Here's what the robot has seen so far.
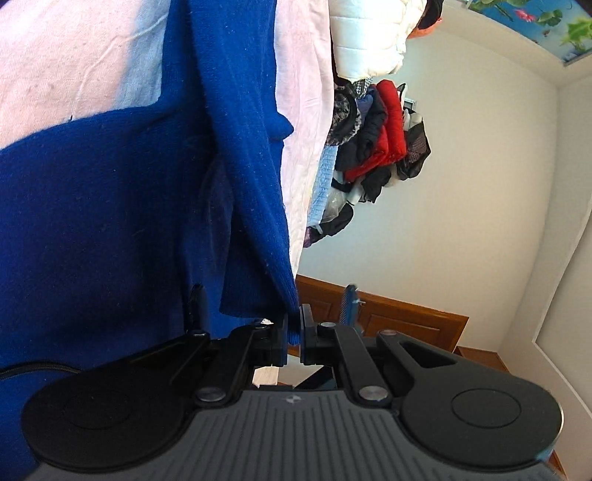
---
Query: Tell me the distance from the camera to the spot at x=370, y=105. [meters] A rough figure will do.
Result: Estimated at 1.4 m.
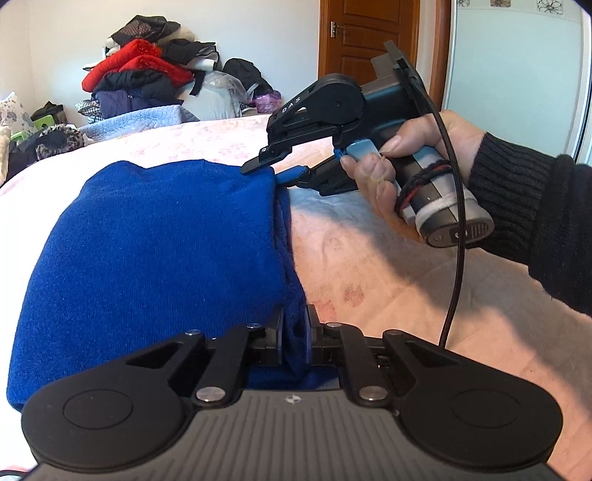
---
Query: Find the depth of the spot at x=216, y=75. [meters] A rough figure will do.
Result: The camera is 1.4 m from the spot at x=216, y=75.
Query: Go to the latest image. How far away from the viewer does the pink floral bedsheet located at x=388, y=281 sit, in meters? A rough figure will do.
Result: I'd estimate 0.2 m.
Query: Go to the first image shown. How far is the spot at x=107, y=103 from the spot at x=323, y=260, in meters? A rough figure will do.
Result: 2.3 m
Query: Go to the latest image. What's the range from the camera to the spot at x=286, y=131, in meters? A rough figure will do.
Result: About 0.2 m.
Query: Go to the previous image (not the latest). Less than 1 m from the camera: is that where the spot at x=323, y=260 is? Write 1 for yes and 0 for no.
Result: 0
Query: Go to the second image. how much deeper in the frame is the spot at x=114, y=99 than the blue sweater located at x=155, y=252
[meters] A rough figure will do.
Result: I'd say 0.9 m.
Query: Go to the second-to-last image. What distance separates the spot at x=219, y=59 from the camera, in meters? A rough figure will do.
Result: I'd say 0.1 m.
